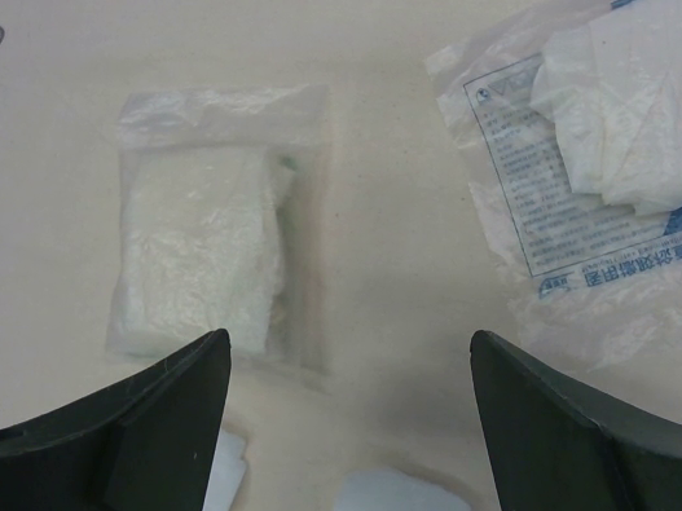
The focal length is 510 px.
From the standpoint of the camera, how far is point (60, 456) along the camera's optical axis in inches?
2.52

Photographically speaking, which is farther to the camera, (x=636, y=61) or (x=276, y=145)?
(x=276, y=145)

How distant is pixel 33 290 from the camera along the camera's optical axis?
0.259m

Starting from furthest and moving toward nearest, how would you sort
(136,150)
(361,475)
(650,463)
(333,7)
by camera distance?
(136,150), (333,7), (361,475), (650,463)

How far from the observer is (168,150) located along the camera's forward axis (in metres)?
0.232

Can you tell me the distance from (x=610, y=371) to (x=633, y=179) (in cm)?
6.6

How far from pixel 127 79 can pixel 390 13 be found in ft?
0.425

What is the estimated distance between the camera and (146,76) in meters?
0.246

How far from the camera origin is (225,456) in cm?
21.4

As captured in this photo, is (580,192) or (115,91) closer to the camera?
(580,192)

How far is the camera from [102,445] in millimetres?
75

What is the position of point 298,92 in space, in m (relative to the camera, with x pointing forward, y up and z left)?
(0.219, 0.069, 0.018)

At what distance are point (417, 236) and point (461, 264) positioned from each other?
20 mm

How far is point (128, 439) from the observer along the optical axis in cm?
8.3

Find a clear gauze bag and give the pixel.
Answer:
(203, 242)

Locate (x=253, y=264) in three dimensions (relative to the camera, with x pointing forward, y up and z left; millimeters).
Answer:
(198, -4, 34)

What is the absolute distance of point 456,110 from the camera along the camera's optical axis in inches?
7.74
